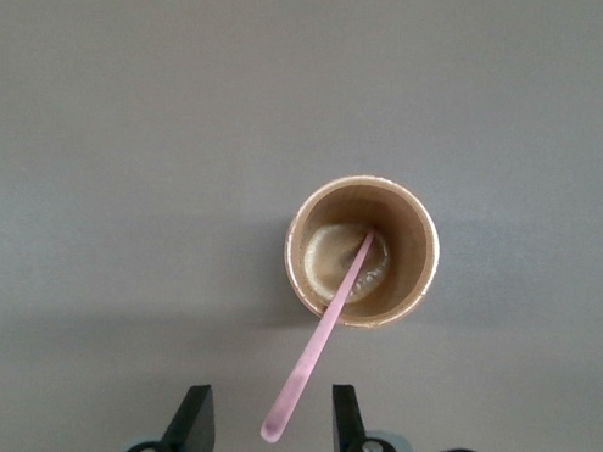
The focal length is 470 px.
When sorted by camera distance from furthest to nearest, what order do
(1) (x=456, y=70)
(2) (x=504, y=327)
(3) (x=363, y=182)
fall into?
1. (1) (x=456, y=70)
2. (2) (x=504, y=327)
3. (3) (x=363, y=182)

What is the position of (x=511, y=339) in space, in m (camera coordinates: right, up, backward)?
(0.158, -0.086, -0.352)

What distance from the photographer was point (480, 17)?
38.0cm

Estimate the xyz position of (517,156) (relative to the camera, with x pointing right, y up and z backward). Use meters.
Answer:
(0.168, 0.054, -0.367)

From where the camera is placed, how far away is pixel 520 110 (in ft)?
1.216

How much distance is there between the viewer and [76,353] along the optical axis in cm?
36.3

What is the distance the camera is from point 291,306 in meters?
0.361

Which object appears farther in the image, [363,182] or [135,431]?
[135,431]

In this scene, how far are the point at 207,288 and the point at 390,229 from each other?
0.149 m

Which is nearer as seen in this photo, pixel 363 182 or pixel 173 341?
pixel 363 182

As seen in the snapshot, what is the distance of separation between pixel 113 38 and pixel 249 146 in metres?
0.146

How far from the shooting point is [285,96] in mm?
379

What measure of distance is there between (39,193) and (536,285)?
0.397m

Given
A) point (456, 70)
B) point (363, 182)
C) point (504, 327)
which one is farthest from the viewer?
point (456, 70)

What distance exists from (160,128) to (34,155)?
10.5 cm

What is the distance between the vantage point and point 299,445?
35.0 centimetres

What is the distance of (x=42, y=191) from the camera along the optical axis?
37.8 cm

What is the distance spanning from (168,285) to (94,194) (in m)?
0.095

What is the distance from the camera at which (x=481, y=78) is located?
374 millimetres

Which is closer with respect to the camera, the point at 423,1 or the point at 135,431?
the point at 135,431

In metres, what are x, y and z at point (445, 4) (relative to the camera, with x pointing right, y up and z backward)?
(0.116, 0.179, -0.382)

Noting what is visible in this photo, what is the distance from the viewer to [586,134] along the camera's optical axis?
0.367 m

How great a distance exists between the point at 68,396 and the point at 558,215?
0.404 meters
